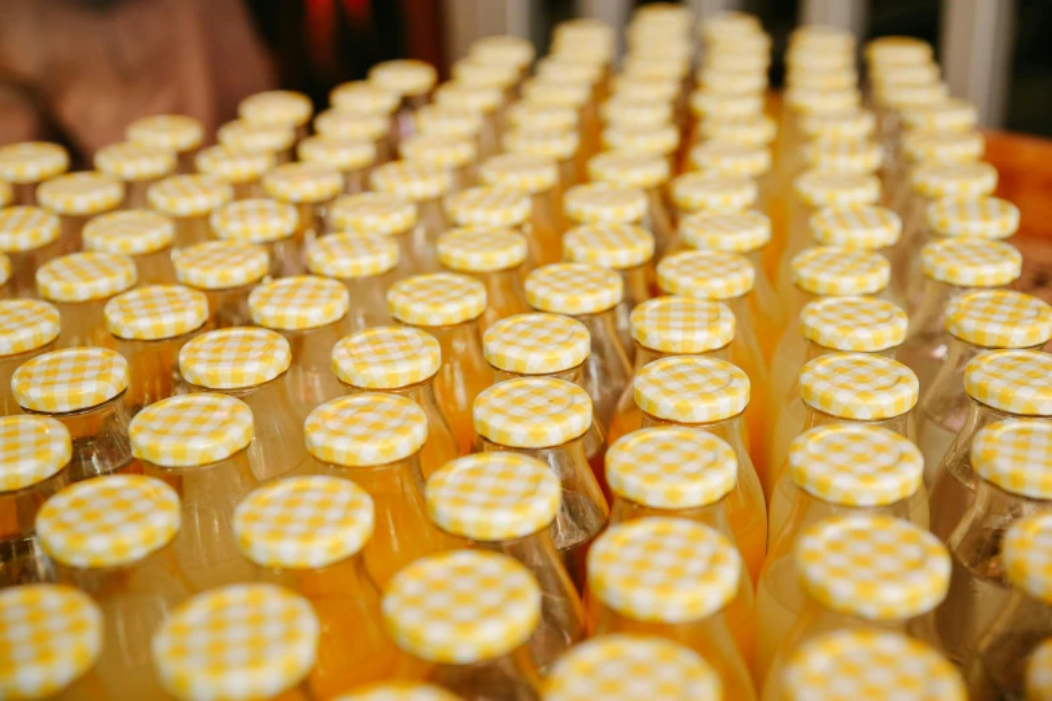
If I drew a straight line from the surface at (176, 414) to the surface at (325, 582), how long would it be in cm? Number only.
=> 9.5
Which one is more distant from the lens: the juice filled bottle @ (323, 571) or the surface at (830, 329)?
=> surface at (830, 329)
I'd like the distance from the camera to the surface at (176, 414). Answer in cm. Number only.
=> 56.3
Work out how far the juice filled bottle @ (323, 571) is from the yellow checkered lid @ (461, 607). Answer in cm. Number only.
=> 7.3
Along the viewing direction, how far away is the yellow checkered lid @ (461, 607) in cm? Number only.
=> 45.6
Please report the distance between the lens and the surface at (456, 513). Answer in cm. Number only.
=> 49.6
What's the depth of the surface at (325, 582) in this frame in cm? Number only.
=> 51.2
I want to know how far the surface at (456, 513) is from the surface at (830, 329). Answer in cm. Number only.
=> 20.2
